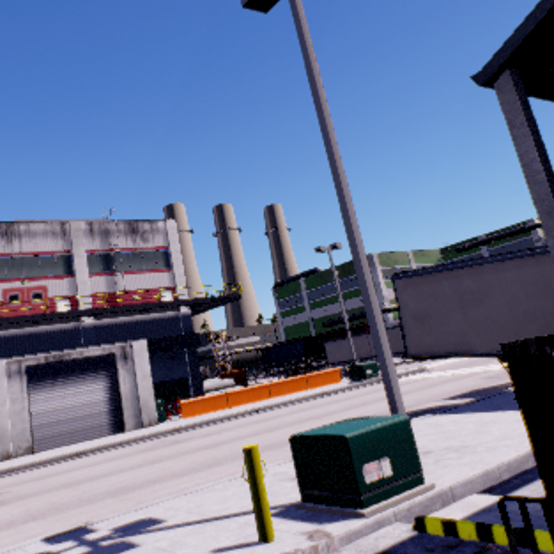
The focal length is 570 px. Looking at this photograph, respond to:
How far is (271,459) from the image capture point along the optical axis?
16.0 m

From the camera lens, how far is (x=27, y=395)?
2897cm

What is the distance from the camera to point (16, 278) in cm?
3740

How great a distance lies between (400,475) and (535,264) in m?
9.49

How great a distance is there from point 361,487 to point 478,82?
577 centimetres

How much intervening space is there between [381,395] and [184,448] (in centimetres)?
1108

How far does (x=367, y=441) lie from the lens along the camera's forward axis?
28.0 feet

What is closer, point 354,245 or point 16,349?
point 354,245

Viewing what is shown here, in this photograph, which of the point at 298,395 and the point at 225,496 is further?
the point at 298,395

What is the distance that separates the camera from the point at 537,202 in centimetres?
751

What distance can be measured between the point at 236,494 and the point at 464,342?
9.68 meters

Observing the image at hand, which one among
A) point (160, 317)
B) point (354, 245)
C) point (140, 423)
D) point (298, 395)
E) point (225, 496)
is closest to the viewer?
point (354, 245)

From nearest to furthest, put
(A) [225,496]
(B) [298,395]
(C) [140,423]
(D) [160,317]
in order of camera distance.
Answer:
(A) [225,496] → (C) [140,423] → (B) [298,395] → (D) [160,317]

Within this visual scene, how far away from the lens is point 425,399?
939 inches

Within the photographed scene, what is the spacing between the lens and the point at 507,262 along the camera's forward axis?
1668 centimetres

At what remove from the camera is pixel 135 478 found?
16.8 m

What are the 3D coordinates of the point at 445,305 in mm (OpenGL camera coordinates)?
(5103, -782, -18357)

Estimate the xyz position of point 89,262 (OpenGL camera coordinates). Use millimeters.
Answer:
(-14063, 1130, -40976)

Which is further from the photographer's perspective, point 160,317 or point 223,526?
point 160,317

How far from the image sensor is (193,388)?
43639 millimetres

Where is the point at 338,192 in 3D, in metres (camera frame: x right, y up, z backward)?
(1.07, 1.57, -10.29)

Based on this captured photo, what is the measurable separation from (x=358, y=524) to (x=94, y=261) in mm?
36731

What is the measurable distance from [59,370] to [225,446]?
14.4 metres
